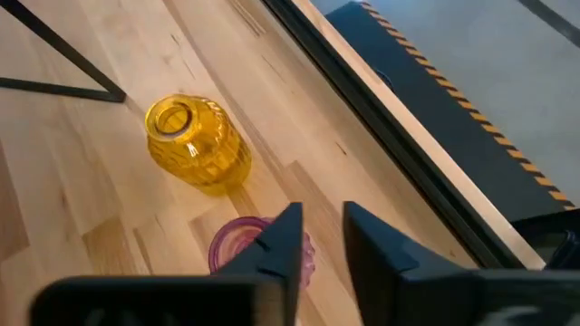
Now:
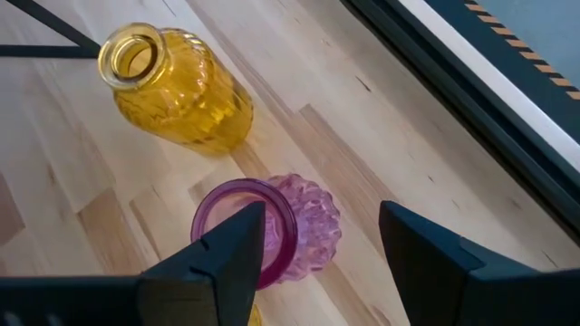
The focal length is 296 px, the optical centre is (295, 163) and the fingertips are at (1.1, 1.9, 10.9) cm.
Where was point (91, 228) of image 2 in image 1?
[94, 251]
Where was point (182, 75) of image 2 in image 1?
[206, 133]
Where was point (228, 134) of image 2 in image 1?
[230, 179]
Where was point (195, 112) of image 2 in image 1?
[209, 161]
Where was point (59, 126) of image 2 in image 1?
[77, 158]
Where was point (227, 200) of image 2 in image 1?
[234, 232]
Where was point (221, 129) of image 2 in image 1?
[226, 175]
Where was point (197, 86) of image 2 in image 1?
[215, 142]
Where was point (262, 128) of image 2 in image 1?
[256, 176]
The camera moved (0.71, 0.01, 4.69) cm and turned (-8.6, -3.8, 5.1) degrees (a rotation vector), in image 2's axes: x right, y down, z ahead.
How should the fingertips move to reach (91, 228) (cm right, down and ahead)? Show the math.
Same point in image 1: (94, 251)
Lens distortion: small
With the camera's turn undone = (94, 251) rotated by (8.6, 3.8, -5.1) degrees = (134, 217)
Shift in x = 134 - 91 = 43 px
Pixels from centre = 134 - 295 = -161 px
Depth = (focal length × move right - pixels from centre × move ahead) / shift = (296 × 0.71 - (-161) × 4.69) / 43 = (210.16 - (-755.09)) / 43 = 965.25 / 43 = 22.4 cm
Right of the camera ≈ -15.7 cm
Down from the camera ≈ 5.0 cm
Offset = (right, down, depth) - fingertips = (-15.7, 5.0, 22.4) - (1.1, 1.9, 10.9) = (-16.8, 3.1, 11.5) cm
Is that point where the fingertips would close? no
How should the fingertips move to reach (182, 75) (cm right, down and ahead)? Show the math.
Same point in image 1: (206, 133)
Lens distortion: small
With the camera's turn undone = (206, 133) rotated by (8.6, 3.8, -5.1) degrees = (221, 95)
Shift in x = 221 - 182 = 39 px
Pixels from centre = 221 - 295 = -74 px
Depth = (focal length × move right - pixels from centre × move ahead) / shift = (296 × 0.71 - (-74) × 4.69) / 39 = (210.16 - (-347.06)) / 39 = 557.22 / 39 = 14.3 cm
Right of the camera = (x - centre x) × depth / focal length = (182 - 295) × 14.3 / 296 = -5.5 cm
Down from the camera = (y - centre y) × depth / focal length = (75 - 163) × 14.3 / 296 = -4.3 cm
Offset = (right, down, depth) - fingertips = (-5.5, -4.3, 14.3) - (1.1, 1.9, 10.9) = (-6.6, -6.2, 3.4) cm
Is that point where the fingertips would close? no
